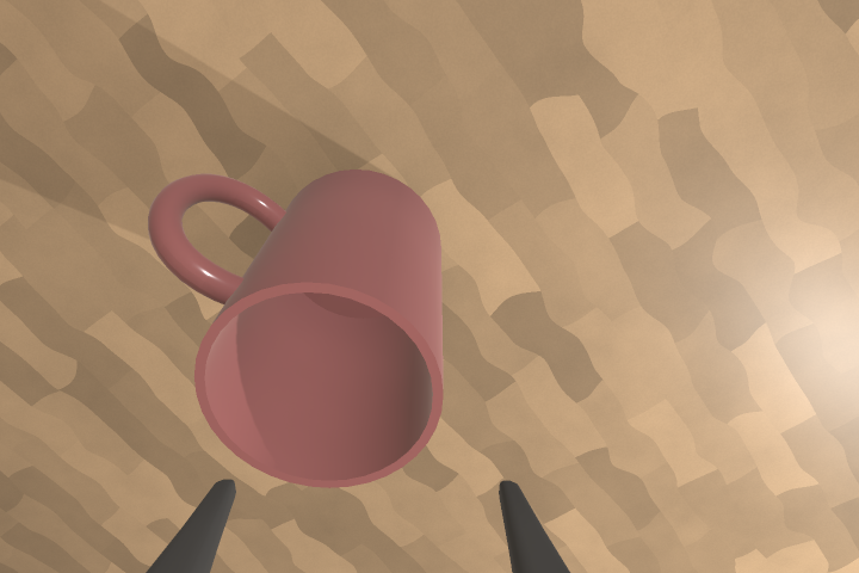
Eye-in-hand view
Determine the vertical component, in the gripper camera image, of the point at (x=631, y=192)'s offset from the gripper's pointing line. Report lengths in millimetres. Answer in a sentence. In the gripper's frame, the point at (x=631, y=192) sits relative to its pointing line, up or down, at 23 mm up.
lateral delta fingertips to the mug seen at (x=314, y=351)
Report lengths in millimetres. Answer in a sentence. Lining my fingers up with the mug seen at (x=314, y=351) takes a sideways move of 29 mm to the left.
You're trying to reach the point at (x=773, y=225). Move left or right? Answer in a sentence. To center on the point at (x=773, y=225), the arm must translate right.
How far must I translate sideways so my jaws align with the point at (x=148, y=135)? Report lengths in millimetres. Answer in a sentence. The lateral move that lines the hand up with the point at (x=148, y=135) is 98 mm to the left.
